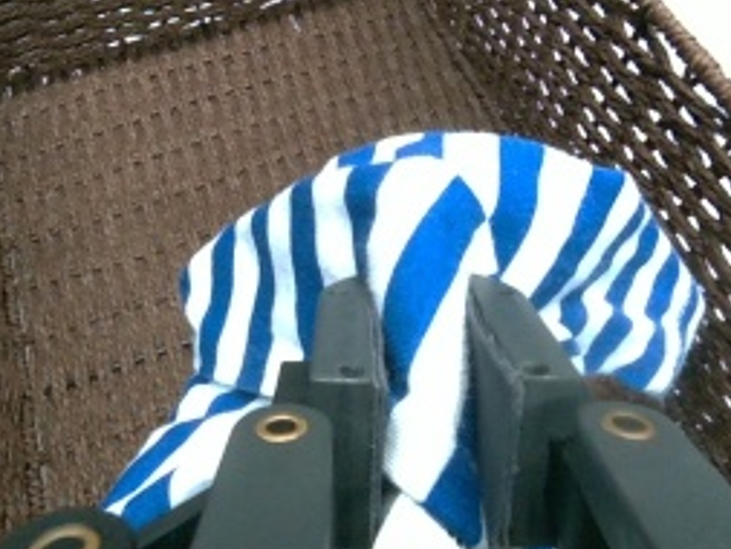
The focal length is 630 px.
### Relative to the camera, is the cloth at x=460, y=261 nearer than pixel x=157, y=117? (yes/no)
yes

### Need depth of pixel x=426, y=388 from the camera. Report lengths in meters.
That's 0.089 meters.

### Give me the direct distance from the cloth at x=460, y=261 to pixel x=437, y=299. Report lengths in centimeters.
Straight line: 0.8 centimeters.

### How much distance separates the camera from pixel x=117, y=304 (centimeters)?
Somewhere near 27.5 centimeters.

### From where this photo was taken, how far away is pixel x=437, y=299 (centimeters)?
It's 9.4 centimeters away.

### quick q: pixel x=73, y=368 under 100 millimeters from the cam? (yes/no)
no

